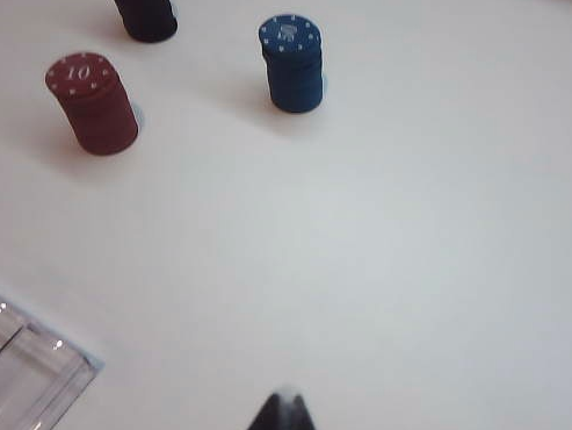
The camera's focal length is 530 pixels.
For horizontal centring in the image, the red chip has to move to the right.
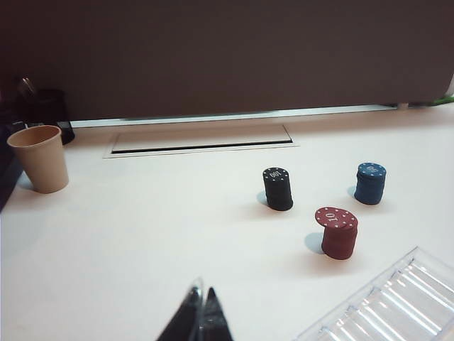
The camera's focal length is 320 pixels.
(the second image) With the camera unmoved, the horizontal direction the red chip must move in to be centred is left.
